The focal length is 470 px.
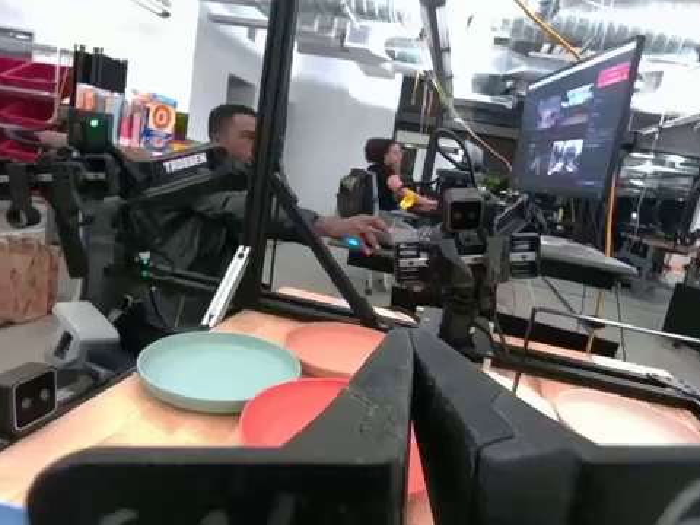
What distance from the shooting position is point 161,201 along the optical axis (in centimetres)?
76.6

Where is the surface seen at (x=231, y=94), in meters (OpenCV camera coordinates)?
(-1.096, -1.561, 4.417)

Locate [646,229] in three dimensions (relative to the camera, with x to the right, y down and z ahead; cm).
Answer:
(296.3, -32.8, 458.9)

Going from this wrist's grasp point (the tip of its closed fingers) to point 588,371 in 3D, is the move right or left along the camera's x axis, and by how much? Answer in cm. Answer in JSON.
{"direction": "right", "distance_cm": 36.1}

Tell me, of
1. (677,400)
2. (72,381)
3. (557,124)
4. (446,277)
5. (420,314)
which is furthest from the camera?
(557,124)

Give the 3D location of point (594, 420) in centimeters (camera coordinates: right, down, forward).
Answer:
(31.2, 20.2, 58.9)

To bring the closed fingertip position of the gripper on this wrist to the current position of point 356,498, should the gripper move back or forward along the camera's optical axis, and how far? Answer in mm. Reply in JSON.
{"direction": "back", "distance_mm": 74}

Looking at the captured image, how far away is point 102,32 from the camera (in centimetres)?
378.1

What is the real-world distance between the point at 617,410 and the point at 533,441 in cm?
69.1

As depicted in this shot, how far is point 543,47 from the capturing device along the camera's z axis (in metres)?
3.969

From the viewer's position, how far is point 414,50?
4.376 metres

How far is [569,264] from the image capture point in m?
1.119

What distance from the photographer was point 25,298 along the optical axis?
2.264 metres

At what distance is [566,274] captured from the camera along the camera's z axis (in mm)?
1129

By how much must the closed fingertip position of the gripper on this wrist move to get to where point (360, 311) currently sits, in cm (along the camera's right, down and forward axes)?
(0.4, 5.8, 64.0)

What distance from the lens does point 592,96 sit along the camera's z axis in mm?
1085

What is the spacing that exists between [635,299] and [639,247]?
57.9 centimetres

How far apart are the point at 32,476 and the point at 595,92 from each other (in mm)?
1213

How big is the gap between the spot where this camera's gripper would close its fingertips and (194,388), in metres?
0.455

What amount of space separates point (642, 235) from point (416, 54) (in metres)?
2.836

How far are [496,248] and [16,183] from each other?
586 mm

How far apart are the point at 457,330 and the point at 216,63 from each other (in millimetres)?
4208

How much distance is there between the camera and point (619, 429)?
57.9cm

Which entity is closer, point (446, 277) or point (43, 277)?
point (446, 277)

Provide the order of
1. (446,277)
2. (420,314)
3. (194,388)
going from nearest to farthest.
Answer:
(194,388), (446,277), (420,314)

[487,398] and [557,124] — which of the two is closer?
[487,398]

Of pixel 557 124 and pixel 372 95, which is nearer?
pixel 557 124
